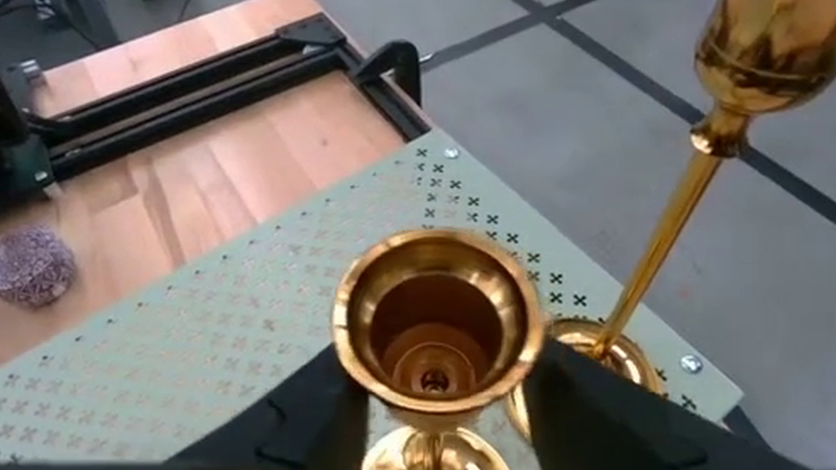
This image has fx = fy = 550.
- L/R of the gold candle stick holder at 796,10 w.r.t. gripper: Right.
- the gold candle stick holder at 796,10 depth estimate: 82 millimeters.
